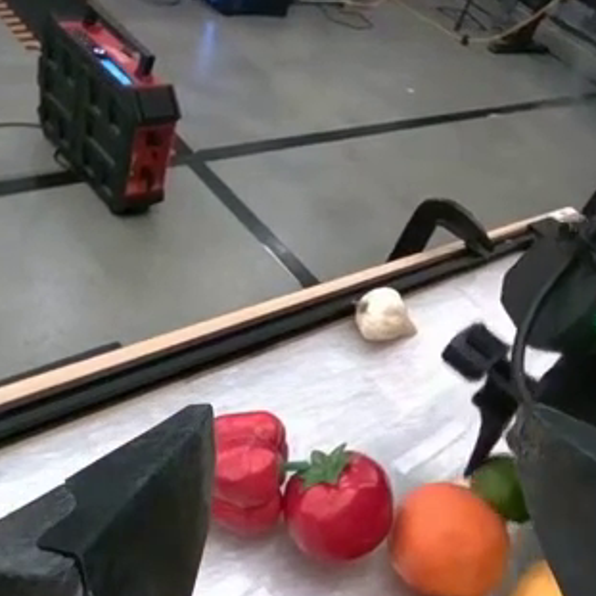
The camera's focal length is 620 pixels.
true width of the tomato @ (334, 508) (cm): 6.7
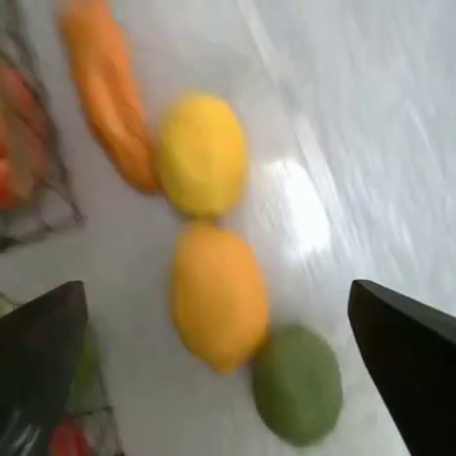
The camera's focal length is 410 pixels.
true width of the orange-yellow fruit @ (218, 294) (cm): 5.2
